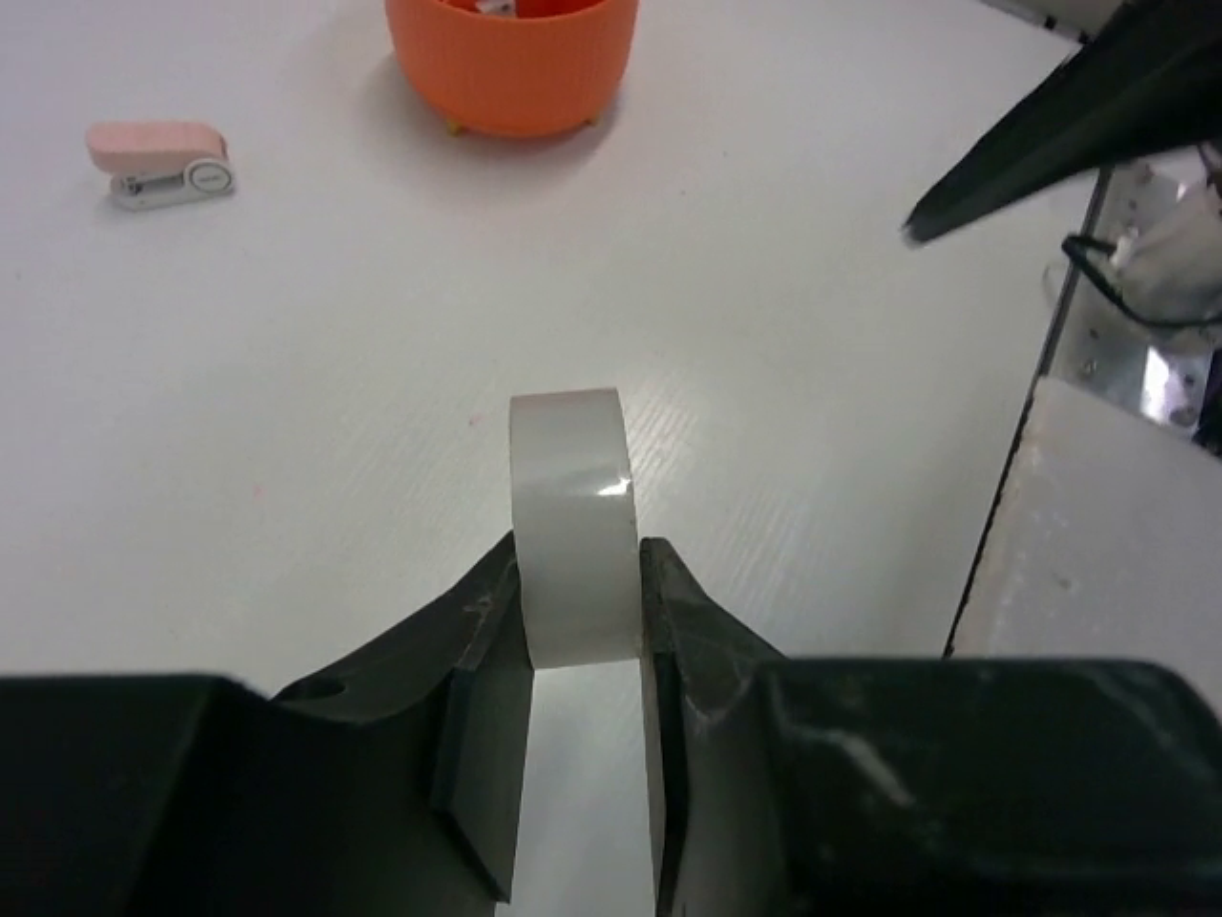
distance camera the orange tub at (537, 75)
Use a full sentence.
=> The orange tub at (537, 75) sits 40.6 cm from the camera.
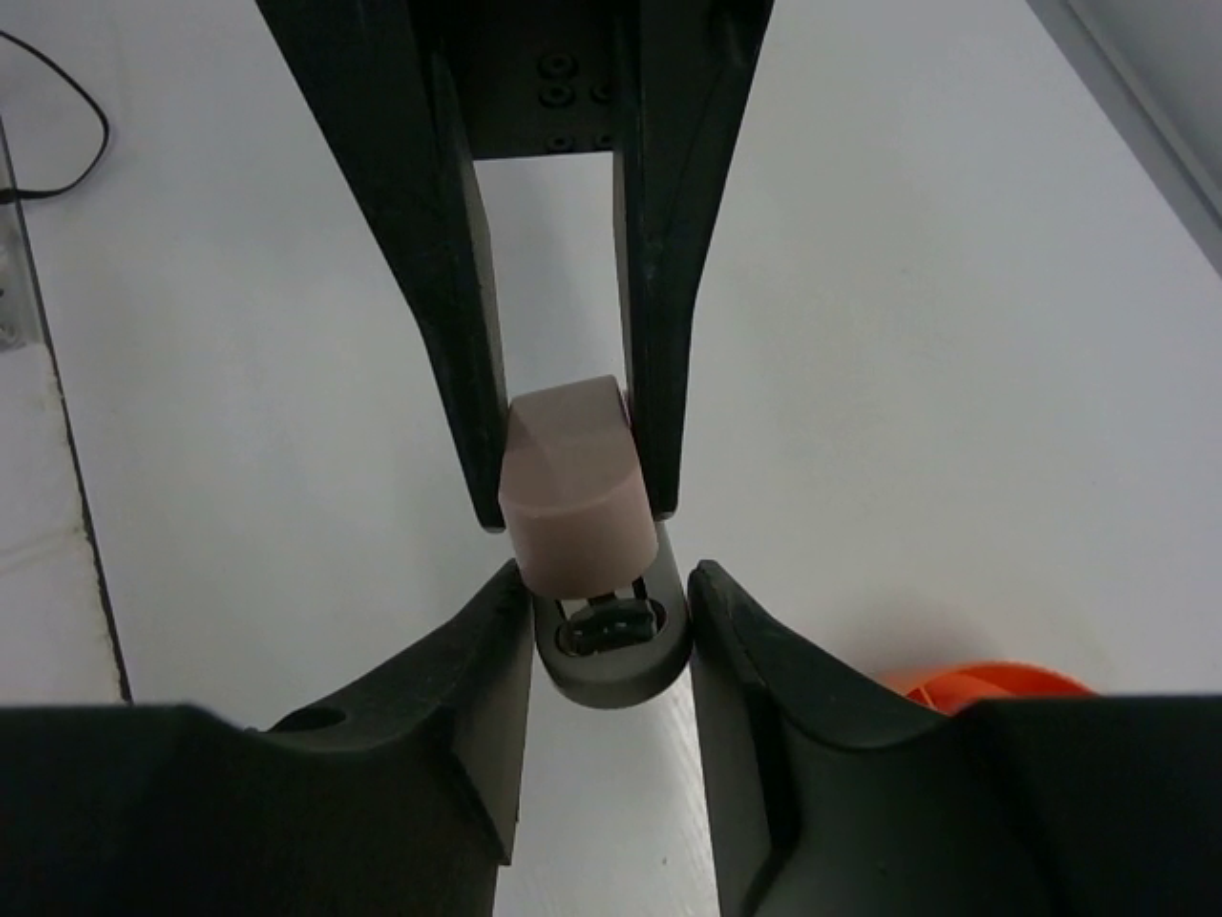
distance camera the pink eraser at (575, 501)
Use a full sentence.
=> The pink eraser at (575, 501) sits 10.7 cm from the camera.
